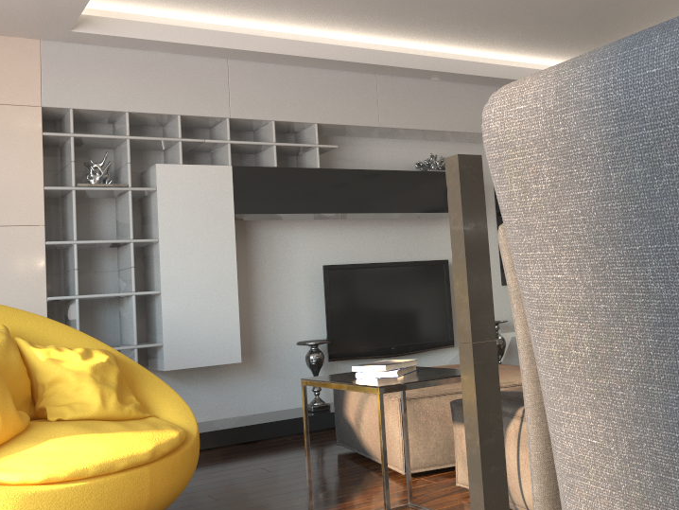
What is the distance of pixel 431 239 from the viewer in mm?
6704

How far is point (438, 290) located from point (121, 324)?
7.81 feet

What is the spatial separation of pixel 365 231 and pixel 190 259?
1.54 metres

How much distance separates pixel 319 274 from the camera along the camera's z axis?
623cm

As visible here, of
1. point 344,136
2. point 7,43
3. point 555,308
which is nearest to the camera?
point 555,308

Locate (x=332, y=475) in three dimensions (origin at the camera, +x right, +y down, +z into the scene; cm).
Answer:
(-3, 107, 416)

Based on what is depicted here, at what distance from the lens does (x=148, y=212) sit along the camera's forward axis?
5522mm

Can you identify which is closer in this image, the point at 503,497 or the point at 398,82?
the point at 503,497

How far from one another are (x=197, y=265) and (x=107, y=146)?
95 centimetres

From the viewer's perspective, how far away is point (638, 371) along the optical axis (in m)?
0.42

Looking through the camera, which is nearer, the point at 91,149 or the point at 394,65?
the point at 91,149

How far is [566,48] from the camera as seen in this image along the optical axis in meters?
6.31

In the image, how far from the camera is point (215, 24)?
548 cm

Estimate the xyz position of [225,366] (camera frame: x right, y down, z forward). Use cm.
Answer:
(-77, 76, 586)

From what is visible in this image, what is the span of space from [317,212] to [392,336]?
1.17 meters

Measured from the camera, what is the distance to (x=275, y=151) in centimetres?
573

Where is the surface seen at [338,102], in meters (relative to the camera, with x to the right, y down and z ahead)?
(-0.01, -1.09, 5.97)

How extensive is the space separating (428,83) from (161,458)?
399 cm

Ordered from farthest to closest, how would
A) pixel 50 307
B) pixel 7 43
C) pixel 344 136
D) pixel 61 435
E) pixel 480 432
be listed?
1. pixel 344 136
2. pixel 50 307
3. pixel 7 43
4. pixel 61 435
5. pixel 480 432

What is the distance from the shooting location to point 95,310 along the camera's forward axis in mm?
5487

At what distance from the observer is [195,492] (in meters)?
4.08

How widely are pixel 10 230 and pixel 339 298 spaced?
7.32 feet
